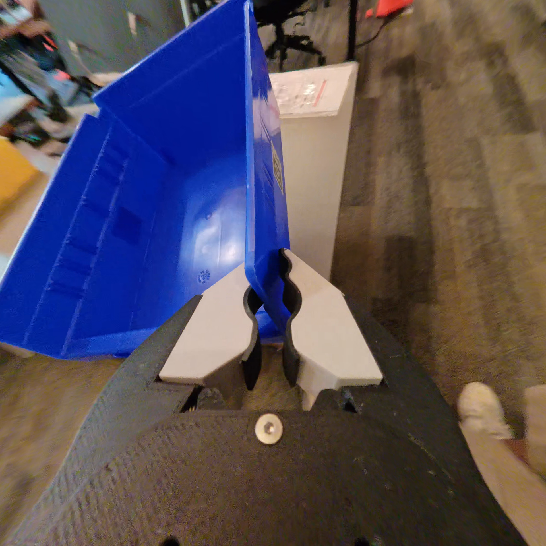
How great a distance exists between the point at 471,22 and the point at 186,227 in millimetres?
2904

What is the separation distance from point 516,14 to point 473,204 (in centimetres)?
189.2

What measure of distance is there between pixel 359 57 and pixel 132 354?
2.685 m

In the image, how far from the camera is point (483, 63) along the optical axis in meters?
1.511

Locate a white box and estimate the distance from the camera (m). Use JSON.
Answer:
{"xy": [313, 177], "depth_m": 0.444}

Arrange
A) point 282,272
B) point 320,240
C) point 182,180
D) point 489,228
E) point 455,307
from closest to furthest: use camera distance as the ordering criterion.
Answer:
point 282,272, point 182,180, point 320,240, point 455,307, point 489,228

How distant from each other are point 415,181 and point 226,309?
1.439 meters

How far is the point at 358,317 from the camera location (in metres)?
0.084

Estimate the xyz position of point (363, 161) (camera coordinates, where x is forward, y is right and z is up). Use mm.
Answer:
(1346, 534, 653)

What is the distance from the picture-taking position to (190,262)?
24.7cm

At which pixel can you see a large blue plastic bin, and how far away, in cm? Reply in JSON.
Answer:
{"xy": [148, 206], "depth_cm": 29.7}

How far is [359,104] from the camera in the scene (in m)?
1.609

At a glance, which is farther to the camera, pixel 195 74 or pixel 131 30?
pixel 131 30

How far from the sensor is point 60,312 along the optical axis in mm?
200

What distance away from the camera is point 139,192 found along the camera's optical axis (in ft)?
0.956

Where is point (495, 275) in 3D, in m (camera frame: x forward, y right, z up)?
(0.904, 0.877, -0.010)

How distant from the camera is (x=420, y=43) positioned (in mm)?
1794

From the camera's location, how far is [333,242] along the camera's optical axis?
0.365m

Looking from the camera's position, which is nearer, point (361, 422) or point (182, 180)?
point (361, 422)
